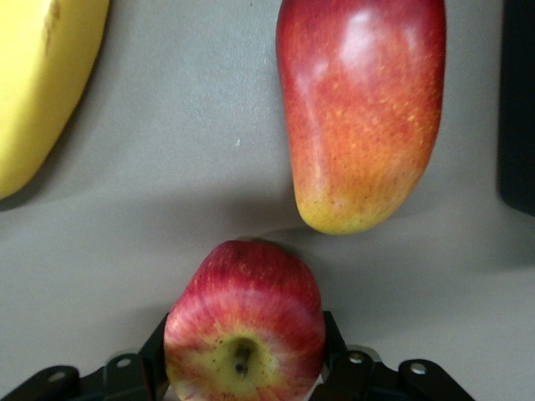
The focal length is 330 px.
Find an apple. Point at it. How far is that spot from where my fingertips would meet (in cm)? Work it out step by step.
Where the fingertips would meet: at (249, 326), depth ≈ 16.4 cm
Apple: at (244, 337), depth ≈ 12.0 cm
Forward = object depth - fingertip depth = 12.0 - 16.4 = -4.4 cm
Right of the fingertips ≈ 0.1 cm
Down from the fingertips ≈ -1.3 cm
Total distance = √(forward² + right² + down²) = √((-4.4)² + 0.1² + (-1.3)²) = 4.6 cm
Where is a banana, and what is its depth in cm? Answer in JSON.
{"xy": [51, 38], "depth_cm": 12.4}
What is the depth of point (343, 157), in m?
0.117
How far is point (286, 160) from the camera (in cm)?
16.6
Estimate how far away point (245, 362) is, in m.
0.120
